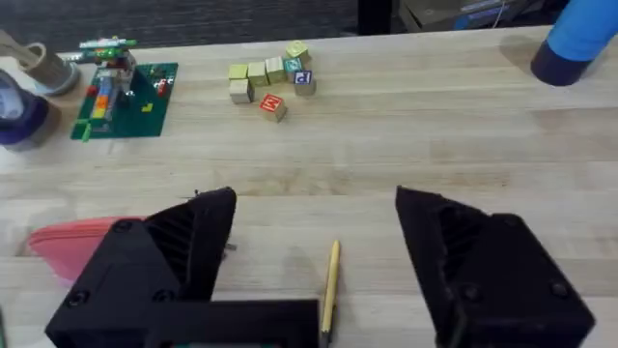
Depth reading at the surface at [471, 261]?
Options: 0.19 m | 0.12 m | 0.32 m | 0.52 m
0.12 m
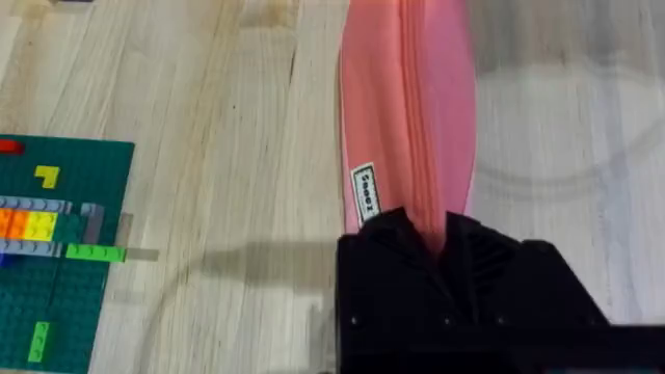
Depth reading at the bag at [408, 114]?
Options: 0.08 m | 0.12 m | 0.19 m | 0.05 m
0.19 m
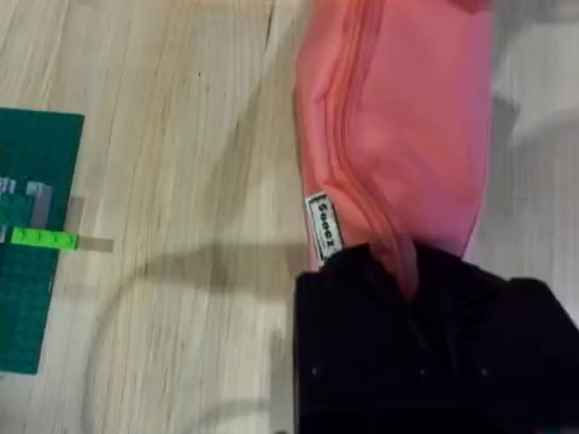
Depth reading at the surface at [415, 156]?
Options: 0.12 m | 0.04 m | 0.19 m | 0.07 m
0.19 m
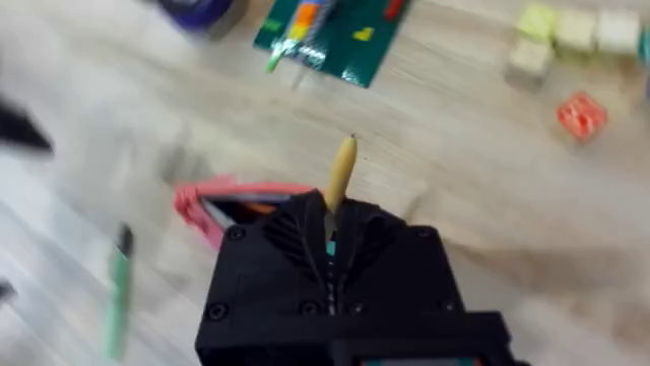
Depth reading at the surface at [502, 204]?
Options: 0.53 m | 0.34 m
0.34 m
